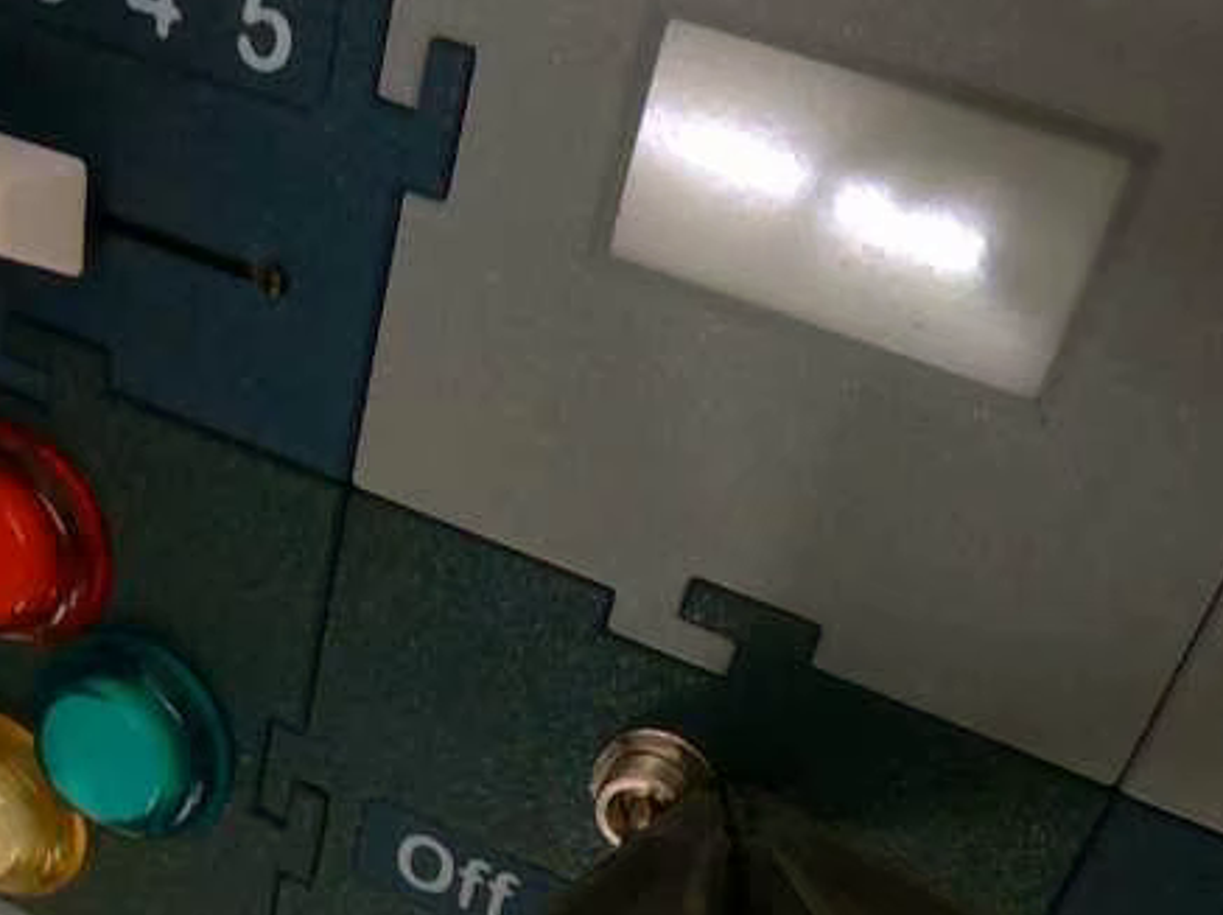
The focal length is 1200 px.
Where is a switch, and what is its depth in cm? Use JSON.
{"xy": [645, 776], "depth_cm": 14.7}
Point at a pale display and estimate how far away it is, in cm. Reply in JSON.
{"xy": [866, 200], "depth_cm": 12.1}
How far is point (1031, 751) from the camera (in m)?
0.135
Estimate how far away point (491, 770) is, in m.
0.159
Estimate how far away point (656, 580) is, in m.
0.142
